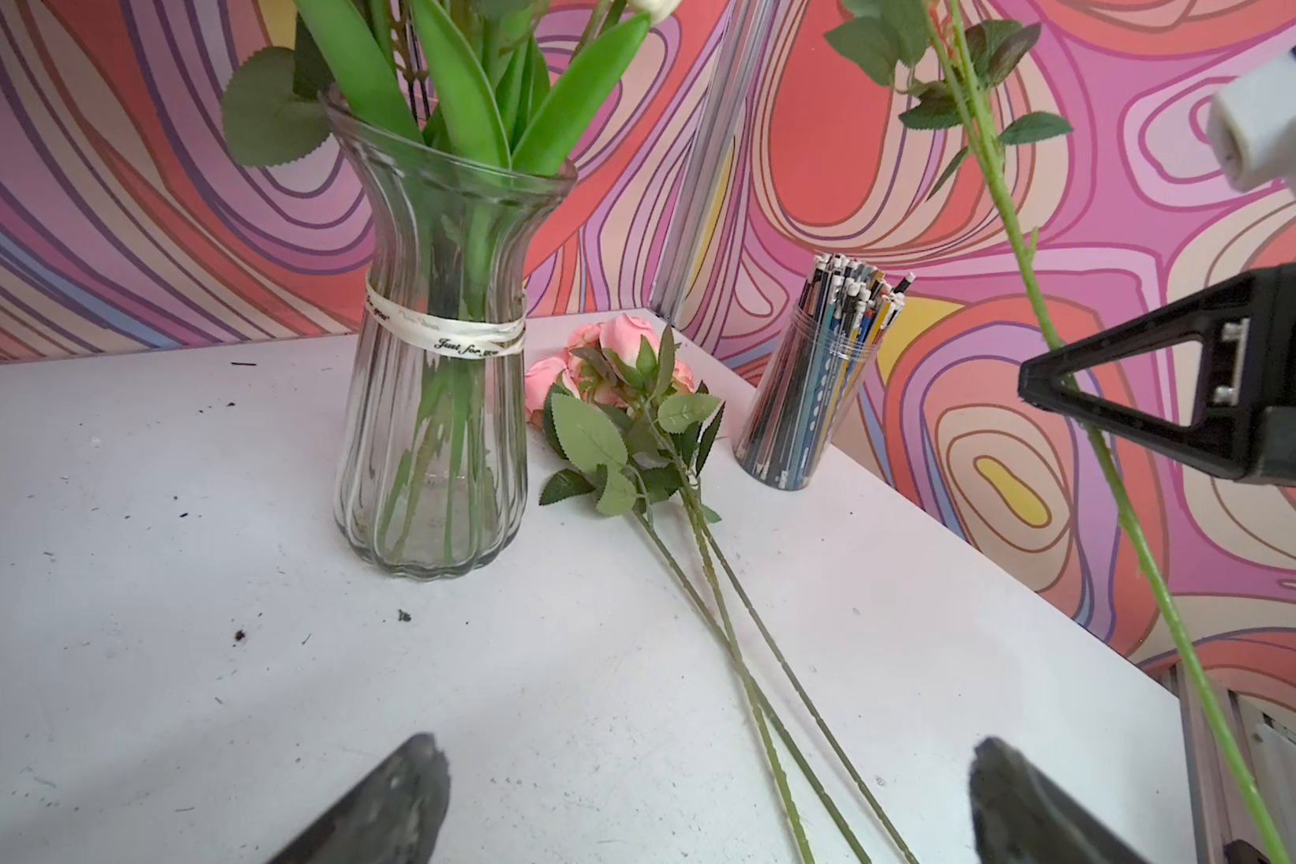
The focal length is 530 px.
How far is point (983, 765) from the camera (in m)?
0.088
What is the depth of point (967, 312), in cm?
57.1
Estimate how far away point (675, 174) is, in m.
0.695
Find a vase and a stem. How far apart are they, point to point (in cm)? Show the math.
Vase: pixel (434, 442), depth ≈ 26.3 cm
Stem: pixel (829, 735), depth ≈ 31.8 cm
Gap across the image ≈ 26.5 cm
Depth gap = 31.8 − 26.3 = 5.5 cm
Straight-line distance = √(gap across the image² + depth gap²) = √(26.5² + 5.5²) = 27.1 cm
